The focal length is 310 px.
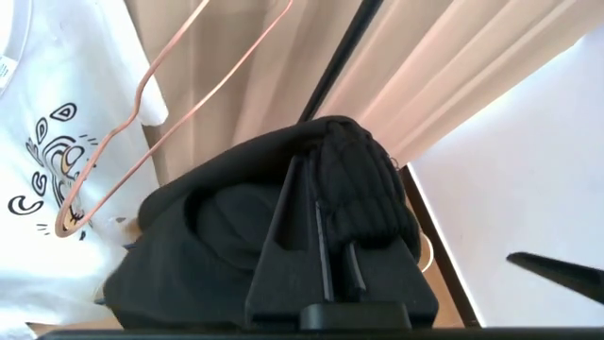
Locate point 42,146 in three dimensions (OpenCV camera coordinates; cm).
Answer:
(-34.3, -2.9, 39.8)

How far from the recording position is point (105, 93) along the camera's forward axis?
0.45 m

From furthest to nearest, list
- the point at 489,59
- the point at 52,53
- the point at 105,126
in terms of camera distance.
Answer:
the point at 489,59 → the point at 105,126 → the point at 52,53

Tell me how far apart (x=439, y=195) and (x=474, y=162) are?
0.24 metres

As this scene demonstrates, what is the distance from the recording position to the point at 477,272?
51.53 inches

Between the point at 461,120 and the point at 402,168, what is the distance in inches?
17.45

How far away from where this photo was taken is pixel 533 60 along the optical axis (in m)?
1.00

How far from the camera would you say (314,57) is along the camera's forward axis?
2.288 ft

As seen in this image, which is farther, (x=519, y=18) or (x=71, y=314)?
(x=519, y=18)

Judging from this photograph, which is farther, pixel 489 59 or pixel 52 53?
pixel 489 59

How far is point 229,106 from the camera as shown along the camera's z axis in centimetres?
76.4

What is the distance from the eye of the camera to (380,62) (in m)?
0.76

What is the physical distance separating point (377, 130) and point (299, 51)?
0.56m

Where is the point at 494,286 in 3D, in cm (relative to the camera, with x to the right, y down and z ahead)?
(78.2, 48.0, 124.2)

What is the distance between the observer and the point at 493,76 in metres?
1.05

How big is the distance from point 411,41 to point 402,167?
104.8 centimetres

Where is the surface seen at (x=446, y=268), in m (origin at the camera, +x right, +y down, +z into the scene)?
(0.680, 0.470, 1.443)

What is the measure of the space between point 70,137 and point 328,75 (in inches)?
15.57

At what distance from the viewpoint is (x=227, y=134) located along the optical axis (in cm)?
88.1

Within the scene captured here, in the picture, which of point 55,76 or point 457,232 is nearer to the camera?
point 55,76

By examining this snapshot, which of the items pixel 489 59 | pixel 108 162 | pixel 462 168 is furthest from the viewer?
pixel 462 168

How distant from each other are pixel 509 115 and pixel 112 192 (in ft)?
4.27

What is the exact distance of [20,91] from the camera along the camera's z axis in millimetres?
312
